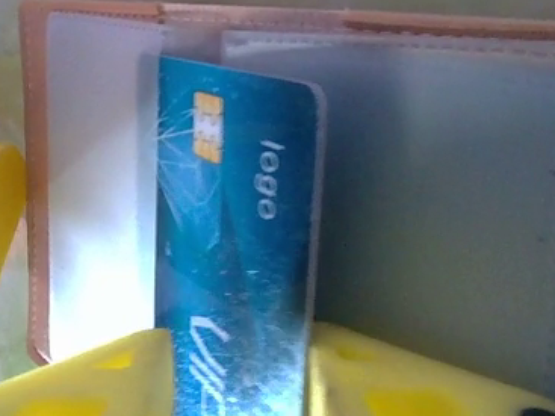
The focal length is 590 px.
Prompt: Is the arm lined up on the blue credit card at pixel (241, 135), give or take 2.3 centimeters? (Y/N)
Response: N

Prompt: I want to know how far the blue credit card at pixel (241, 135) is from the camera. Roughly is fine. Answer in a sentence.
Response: It's 9 centimeters away.

